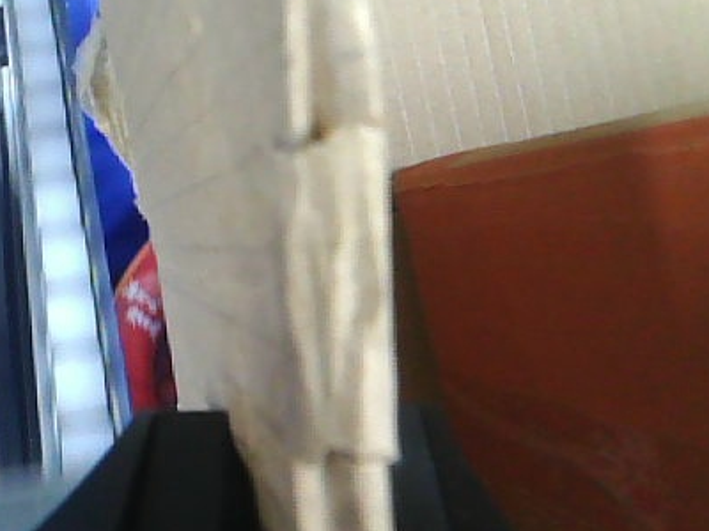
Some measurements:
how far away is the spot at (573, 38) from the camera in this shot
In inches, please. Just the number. 12.0
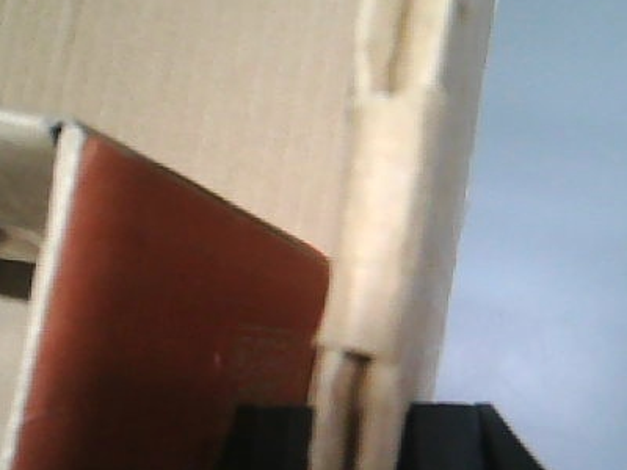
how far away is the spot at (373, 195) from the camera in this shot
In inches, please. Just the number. 3.5
